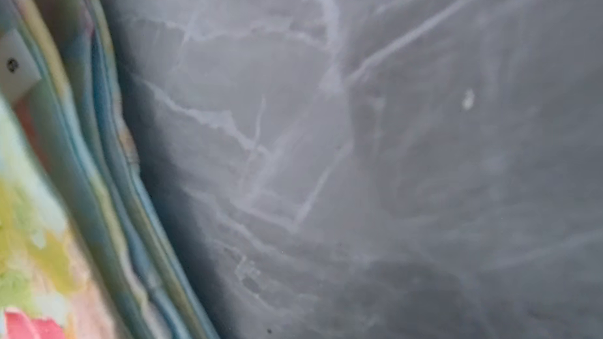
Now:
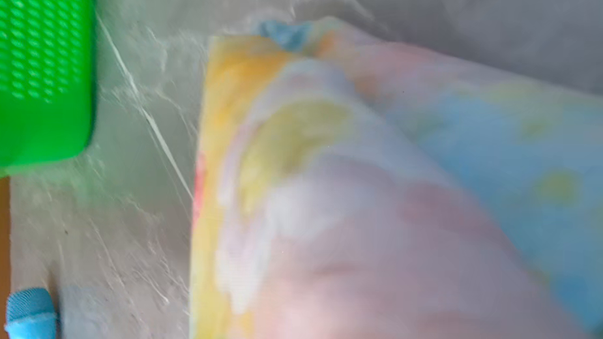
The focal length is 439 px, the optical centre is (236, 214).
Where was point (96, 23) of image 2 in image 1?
out of view
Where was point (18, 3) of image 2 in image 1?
out of view
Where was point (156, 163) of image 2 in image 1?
out of view
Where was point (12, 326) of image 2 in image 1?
out of view
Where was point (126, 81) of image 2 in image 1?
out of view
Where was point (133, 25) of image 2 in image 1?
out of view
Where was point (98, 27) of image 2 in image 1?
out of view
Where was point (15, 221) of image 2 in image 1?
out of view
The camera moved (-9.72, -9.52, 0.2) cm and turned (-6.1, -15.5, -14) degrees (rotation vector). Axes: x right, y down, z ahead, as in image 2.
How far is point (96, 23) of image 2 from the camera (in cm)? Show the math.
In image 1: out of view, so can't triangulate
Depth by eye ≈ 39.2 cm
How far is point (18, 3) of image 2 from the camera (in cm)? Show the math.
In image 1: out of view, so can't triangulate
Depth by eye ≈ 33.5 cm
